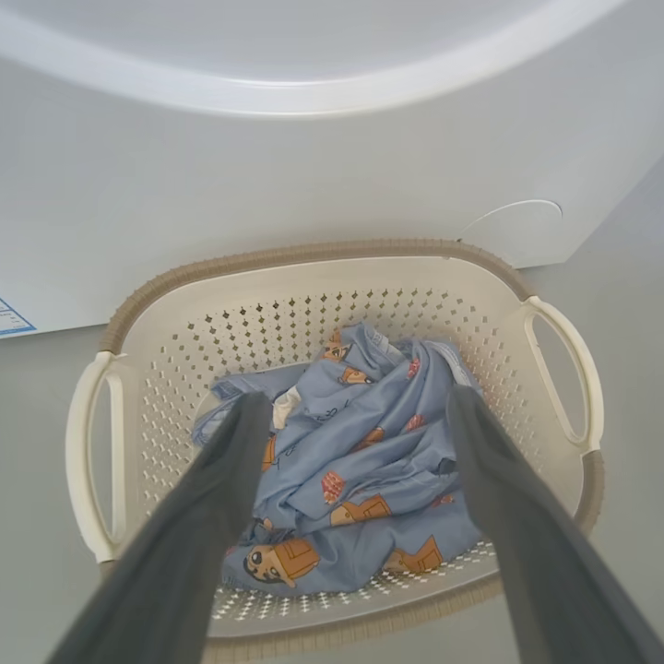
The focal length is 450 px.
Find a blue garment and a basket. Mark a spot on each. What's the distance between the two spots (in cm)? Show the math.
Blue garment: pixel (361, 505), depth ~ 31.9 cm
Basket: pixel (243, 312), depth ~ 34.5 cm
Offset across the image ~ 16.5 cm
Depth offset = 34.5 - 31.9 = 2.6 cm
Total distance = sqrt(offset across the image**2 + depth offset**2) = sqrt(16.5**2 + 2.6**2) = 16.7 cm
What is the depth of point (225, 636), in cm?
21.9
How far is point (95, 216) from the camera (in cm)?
27.4
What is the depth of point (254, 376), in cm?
38.9
